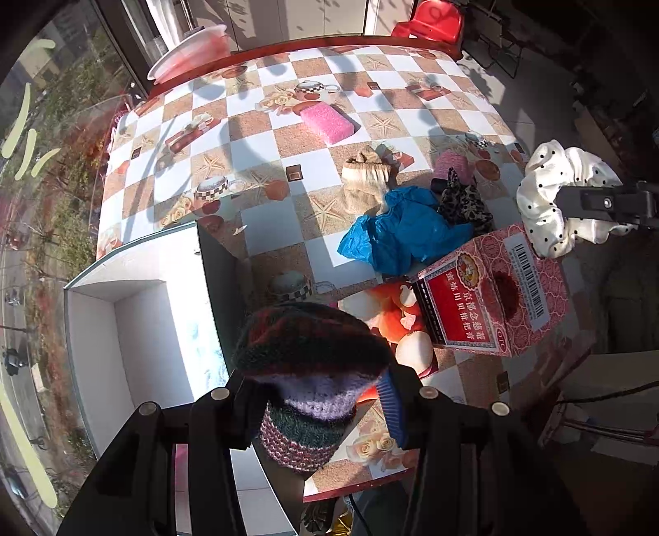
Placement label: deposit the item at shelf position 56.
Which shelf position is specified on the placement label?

The label specifies shelf position 56.

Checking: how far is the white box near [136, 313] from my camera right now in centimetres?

26.3 cm

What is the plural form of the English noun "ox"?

Oxen

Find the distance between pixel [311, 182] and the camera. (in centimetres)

30.0 cm

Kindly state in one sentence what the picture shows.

The picture shows a dark gripper at a striped knitted item above a cluttered table with a checked cloth, next to a window.

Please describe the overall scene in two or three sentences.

A table covered with a checked, patterned cloth stands beside a window in a sunlit room. Several items rest on it, including a red patterned box, a crumpled blue item, a pink block and an open box with a white interior. In the foreground, dark gripper jaws are positioned around a striped knitted item.

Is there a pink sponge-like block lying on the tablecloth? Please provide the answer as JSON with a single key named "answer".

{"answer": "yes"}

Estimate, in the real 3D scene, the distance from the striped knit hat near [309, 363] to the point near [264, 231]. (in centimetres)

23.7 cm

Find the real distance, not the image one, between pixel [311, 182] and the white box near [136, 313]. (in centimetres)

28.5 cm

